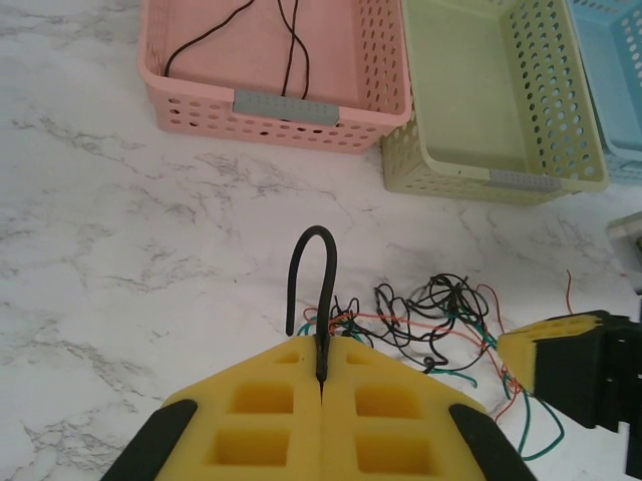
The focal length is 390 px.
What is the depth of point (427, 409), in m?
0.06
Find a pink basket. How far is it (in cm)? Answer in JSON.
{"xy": [222, 92], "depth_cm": 27.3}
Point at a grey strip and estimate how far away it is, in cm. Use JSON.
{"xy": [259, 104], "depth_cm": 28.1}
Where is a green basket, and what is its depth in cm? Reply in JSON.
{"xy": [500, 130], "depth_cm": 45.9}
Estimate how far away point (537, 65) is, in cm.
45.9
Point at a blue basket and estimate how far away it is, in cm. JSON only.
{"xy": [607, 24], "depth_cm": 57.9}
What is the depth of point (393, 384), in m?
0.07
